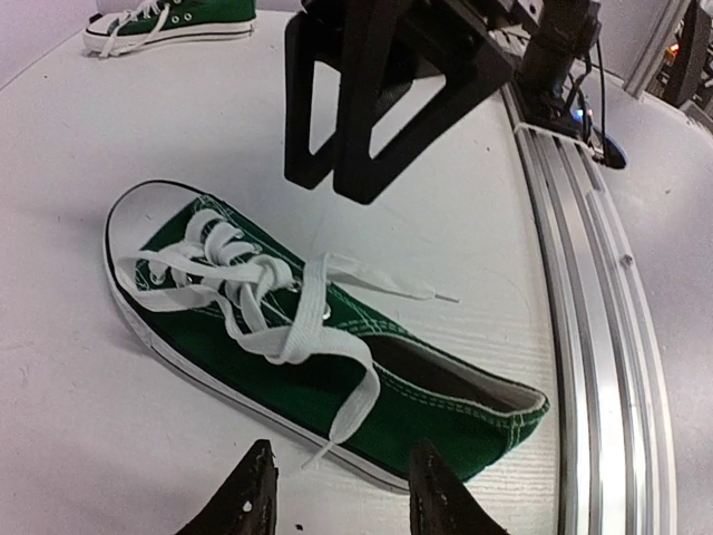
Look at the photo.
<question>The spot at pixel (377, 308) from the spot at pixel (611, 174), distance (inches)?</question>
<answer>12.3 inches</answer>
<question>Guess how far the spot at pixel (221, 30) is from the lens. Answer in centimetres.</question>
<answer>42.7 centimetres</answer>
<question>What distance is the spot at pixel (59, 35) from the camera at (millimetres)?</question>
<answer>485 millimetres</answer>
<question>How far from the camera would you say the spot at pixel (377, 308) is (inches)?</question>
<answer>8.9 inches</answer>
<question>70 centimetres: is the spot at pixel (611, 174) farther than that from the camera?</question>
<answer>no</answer>
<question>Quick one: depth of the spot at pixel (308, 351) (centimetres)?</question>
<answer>12.9 centimetres</answer>
